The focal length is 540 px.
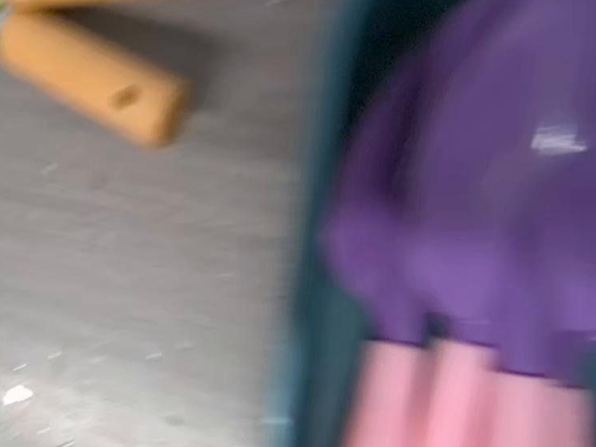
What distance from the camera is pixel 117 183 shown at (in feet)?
0.701

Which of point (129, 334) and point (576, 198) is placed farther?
point (129, 334)

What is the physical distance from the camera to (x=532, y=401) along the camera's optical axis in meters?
0.197

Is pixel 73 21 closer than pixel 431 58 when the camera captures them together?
No

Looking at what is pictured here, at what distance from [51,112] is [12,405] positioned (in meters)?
0.125

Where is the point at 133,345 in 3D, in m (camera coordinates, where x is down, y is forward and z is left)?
(0.048, 0.218, 0.070)

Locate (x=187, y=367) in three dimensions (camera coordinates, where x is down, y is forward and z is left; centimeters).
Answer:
(5.6, 21.9, 4.7)

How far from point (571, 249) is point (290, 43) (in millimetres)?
109

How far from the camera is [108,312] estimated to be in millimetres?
217

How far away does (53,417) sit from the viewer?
218 millimetres

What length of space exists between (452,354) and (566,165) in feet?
0.205

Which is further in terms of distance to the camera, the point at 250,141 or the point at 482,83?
the point at 250,141

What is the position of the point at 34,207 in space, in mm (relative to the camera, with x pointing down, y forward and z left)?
(-7, 213, 113)

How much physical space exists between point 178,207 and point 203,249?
0.74 inches

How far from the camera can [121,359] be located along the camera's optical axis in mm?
218

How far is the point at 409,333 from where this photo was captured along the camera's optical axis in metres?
0.200

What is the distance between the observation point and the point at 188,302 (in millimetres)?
217

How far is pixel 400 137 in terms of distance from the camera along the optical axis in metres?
0.181

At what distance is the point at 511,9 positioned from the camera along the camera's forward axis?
0.179 meters

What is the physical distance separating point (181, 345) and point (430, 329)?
0.302 ft
